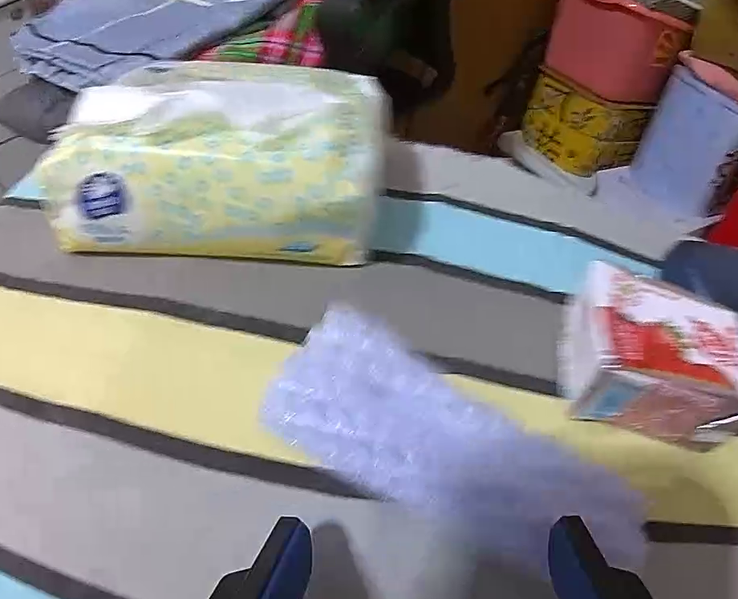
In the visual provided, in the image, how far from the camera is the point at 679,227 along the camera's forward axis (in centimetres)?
70.8

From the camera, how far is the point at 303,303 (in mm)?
178

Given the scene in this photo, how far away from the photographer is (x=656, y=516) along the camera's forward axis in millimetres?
131

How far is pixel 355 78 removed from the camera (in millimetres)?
221

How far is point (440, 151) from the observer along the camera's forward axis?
261mm

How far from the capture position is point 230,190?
0.16 m

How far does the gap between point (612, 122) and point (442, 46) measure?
0.35m

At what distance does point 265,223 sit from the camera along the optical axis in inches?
6.77

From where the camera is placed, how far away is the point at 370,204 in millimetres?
178

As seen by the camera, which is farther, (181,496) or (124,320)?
(124,320)

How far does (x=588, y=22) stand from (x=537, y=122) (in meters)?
0.24

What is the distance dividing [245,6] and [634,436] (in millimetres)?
537

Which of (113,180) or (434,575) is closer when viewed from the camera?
(434,575)

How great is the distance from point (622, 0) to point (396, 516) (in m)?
0.83

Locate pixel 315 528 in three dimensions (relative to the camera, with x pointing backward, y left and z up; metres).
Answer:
(-0.121, 0.015, -0.060)

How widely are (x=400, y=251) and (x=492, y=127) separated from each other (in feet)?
2.76

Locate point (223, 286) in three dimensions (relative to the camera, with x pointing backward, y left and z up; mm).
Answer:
(-179, 54, 6)

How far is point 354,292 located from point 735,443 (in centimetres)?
16.8

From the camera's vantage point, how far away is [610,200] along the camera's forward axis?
77.6 centimetres

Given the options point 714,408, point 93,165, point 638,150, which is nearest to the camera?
point 714,408

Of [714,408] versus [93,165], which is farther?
[93,165]

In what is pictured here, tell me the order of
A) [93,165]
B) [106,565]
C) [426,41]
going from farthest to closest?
1. [426,41]
2. [93,165]
3. [106,565]

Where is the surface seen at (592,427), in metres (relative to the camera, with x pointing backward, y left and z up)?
(-0.154, -0.077, -0.043)
